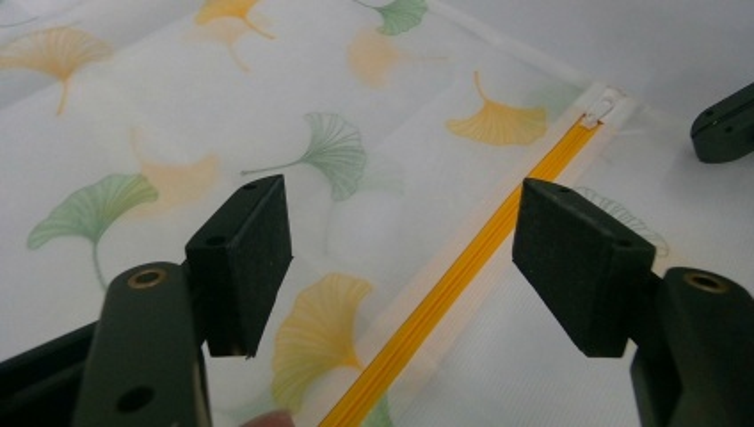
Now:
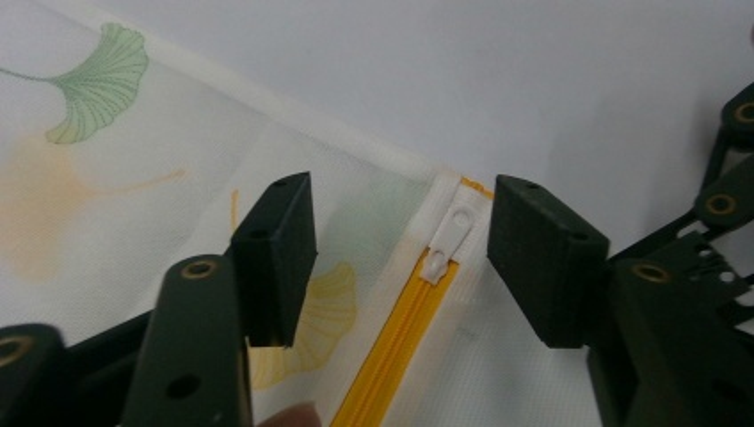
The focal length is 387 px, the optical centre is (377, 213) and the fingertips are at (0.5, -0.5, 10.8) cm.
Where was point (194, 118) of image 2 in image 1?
[451, 37]
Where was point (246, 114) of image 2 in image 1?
[479, 41]
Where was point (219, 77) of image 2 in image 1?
[464, 22]
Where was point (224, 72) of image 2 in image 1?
[467, 20]
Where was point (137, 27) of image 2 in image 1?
out of view
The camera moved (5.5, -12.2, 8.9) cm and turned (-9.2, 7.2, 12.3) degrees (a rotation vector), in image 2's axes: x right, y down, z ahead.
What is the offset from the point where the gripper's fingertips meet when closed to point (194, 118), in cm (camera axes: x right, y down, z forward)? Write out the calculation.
Same point in image 1: (451, 37)
Lens distortion: small
Corrected for the turn = (451, 37) rotated by (9.2, -7.2, -12.3) degrees = (357, -50)
Parallax in y = -50 - 118 = -168 px
Pixels from centre = -50 - 213 = -263 px
Depth = (focal length * move down - pixels from centre * move ahead) / parallax = (387 * (-12.2) - (-263) * 8.9) / (-168) = (-4721.4 - (-2340.7)) / (-168) = -2380.7 / (-168) = 14.2 cm
Right of the camera = (x - centre x) * depth / focal length = (194 - 377) * 14.2 / 387 = -6.7 cm
Down from the camera = (y - centre y) * depth / focal length = (118 - 213) * 14.2 / 387 = -3.5 cm
From the fingertips = (right, down, depth) - fingertips = (-6.7, -3.5, 14.2) - (0.5, -0.5, 10.8) = (-7.2, -3.0, 3.4) cm
Would the fingertips close on that exact spot? no
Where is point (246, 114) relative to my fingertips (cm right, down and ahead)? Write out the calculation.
Same point in image 1: (479, 41)
Lens distortion: small
Corrected for the turn = (479, 41) rotated by (9.2, -7.2, -12.3) degrees = (387, -50)
Parallax in y = -50 - 114 = -164 px
Pixels from centre = -50 - 213 = -263 px
Depth = (focal length * move down - pixels from centre * move ahead) / parallax = (387 * (-12.2) - (-263) * 8.9) / (-164) = (-4721.4 - (-2340.7)) / (-164) = -2380.7 / (-164) = 14.5 cm
Right of the camera = (x - centre x) * depth / focal length = (246 - 377) * 14.5 / 387 = -4.9 cm
Down from the camera = (y - centre y) * depth / focal length = (114 - 213) * 14.5 / 387 = -3.7 cm
From the fingertips = (right, down, depth) - fingertips = (-4.9, -3.7, 14.5) - (0.5, -0.5, 10.8) = (-5.4, -3.2, 3.7) cm
Would the fingertips close on that exact spot? no
